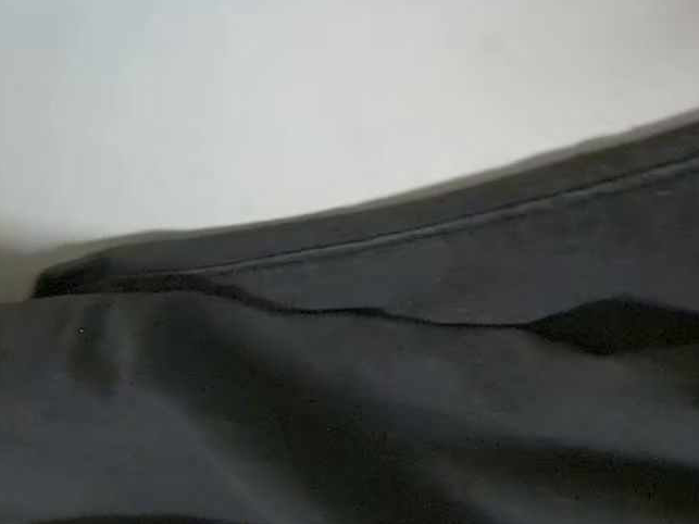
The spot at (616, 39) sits 6.1 inches from the camera.
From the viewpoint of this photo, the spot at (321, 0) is 8.6 inches away.
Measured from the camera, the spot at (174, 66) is 10.9 inches away.
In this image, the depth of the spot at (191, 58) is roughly 10.6 inches.
